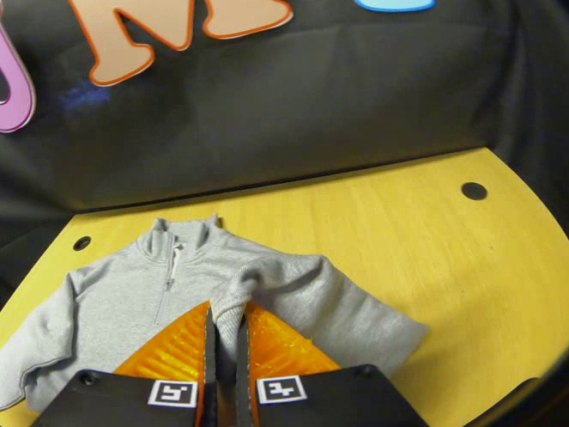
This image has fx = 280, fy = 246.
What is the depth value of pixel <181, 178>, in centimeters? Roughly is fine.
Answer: 54 cm
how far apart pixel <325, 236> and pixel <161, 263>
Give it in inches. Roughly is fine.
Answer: 11 in
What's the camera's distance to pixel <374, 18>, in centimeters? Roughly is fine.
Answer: 35 cm
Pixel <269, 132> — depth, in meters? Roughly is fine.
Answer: 0.49 m
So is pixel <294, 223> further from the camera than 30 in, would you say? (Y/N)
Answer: N
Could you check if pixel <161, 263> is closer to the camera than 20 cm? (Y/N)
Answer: N
